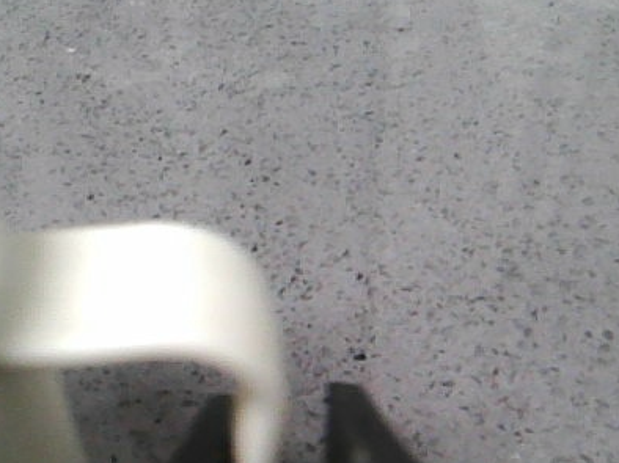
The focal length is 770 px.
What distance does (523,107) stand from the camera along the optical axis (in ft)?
0.848

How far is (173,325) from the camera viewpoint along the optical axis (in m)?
0.077

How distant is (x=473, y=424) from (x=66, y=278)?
4.22 inches

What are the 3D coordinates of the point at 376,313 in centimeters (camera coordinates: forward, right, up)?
(18.6, 1.6, -2.0)

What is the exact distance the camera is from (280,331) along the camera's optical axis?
0.182 metres

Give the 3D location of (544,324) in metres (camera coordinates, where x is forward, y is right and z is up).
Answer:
(0.184, 0.055, -0.022)

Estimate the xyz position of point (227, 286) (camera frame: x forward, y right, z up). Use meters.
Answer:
(0.082, -0.009, -0.006)

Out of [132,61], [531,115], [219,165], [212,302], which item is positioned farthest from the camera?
[132,61]

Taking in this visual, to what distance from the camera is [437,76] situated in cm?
27.4

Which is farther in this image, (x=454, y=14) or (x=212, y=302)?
(x=454, y=14)

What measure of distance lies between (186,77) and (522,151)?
119 millimetres

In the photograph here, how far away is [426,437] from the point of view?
16.0cm

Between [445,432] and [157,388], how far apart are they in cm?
6.2

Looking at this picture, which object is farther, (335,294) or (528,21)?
(528,21)

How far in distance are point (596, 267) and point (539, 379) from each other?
42mm

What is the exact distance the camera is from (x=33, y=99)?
264 millimetres

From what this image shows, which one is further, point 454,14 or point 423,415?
point 454,14

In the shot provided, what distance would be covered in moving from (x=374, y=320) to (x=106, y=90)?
0.140m

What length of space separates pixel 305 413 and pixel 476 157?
0.108m

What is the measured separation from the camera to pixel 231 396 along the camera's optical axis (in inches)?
4.31

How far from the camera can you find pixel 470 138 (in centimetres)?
24.4

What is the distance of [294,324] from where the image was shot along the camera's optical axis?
18.3cm

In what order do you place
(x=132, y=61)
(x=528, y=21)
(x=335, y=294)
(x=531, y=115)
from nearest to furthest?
(x=335, y=294), (x=531, y=115), (x=132, y=61), (x=528, y=21)
